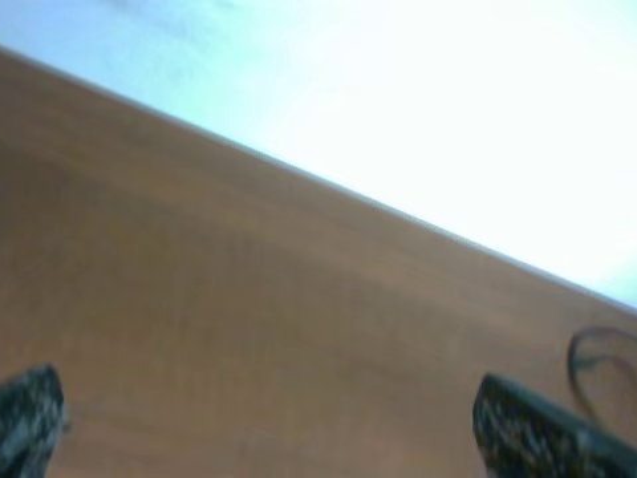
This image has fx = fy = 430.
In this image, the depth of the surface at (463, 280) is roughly 60.0 centimeters.
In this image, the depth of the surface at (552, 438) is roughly 7.6 centimeters.
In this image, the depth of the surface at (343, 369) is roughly 44.0 centimeters.
